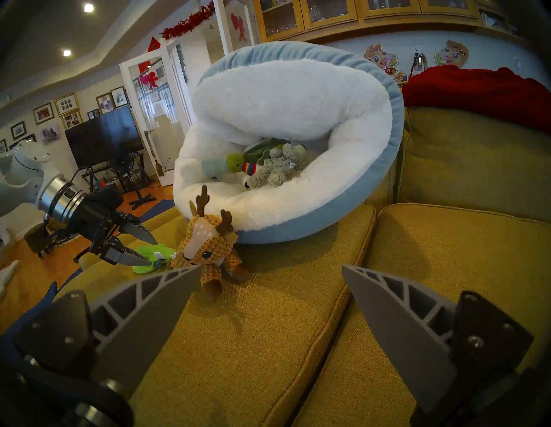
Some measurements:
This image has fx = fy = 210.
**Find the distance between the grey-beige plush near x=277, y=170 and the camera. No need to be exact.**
37 centimetres

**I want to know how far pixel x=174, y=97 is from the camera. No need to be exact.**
287 centimetres

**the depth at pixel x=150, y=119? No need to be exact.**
319 centimetres

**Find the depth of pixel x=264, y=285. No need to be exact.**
32 centimetres

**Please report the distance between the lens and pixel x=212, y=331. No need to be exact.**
27 centimetres

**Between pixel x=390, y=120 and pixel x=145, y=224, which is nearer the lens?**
pixel x=390, y=120

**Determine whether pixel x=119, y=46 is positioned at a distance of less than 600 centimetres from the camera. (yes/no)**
yes

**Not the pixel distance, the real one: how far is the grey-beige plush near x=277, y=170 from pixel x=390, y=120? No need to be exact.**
19 centimetres

